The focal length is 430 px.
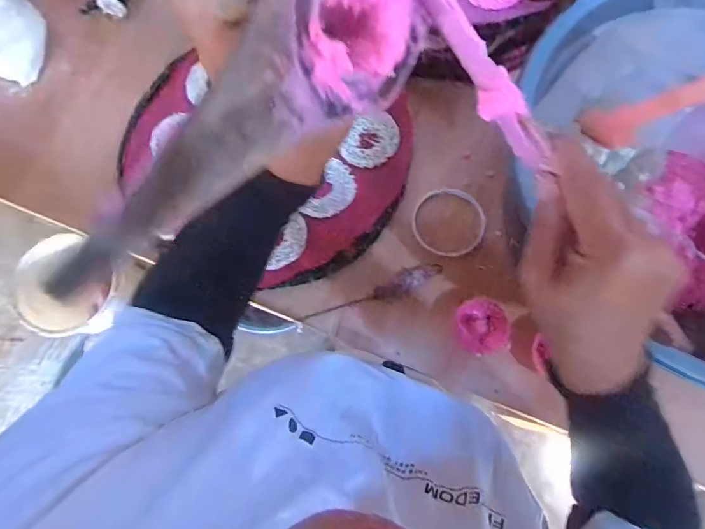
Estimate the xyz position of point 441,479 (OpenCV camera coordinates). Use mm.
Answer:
(60, 144, 283)

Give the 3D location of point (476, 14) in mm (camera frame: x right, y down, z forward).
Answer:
(150, -302, 507)

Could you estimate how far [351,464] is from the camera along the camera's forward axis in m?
0.279

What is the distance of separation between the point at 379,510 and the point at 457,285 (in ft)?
0.964

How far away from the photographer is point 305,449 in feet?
0.913

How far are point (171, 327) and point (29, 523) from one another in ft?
0.528

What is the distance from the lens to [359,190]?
53.0 centimetres

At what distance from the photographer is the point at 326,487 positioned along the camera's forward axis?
0.850 ft

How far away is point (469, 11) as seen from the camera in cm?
50.8

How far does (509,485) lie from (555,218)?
0.188 m

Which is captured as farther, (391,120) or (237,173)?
(391,120)

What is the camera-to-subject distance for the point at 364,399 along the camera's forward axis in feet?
1.147

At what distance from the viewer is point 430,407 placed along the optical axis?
1.161 ft

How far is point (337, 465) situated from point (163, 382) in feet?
0.426

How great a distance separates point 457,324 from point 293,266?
202mm

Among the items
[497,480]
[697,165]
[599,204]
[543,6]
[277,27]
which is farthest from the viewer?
[543,6]

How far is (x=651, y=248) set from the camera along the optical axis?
19.9 cm

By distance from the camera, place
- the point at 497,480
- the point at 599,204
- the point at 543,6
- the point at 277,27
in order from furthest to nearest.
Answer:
1. the point at 543,6
2. the point at 497,480
3. the point at 599,204
4. the point at 277,27

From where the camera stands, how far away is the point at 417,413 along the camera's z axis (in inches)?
13.59

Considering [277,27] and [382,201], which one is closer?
[277,27]

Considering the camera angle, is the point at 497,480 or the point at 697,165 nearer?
the point at 497,480

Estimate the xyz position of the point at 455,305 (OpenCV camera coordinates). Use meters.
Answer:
(0.120, 0.048, 0.491)

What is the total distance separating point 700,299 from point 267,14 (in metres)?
0.553
